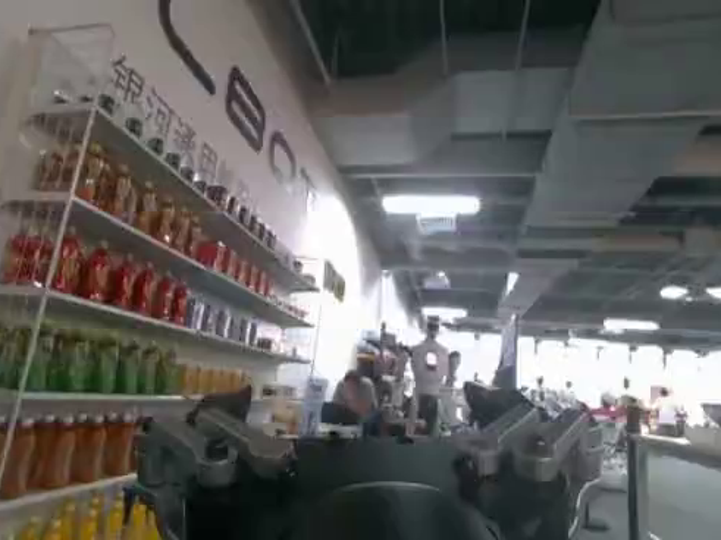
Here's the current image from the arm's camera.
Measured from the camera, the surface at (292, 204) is 4.59 m away.
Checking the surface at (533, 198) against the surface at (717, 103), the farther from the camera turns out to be the surface at (533, 198).
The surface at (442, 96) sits 4.93 m from the camera.
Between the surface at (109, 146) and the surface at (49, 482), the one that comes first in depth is the surface at (49, 482).
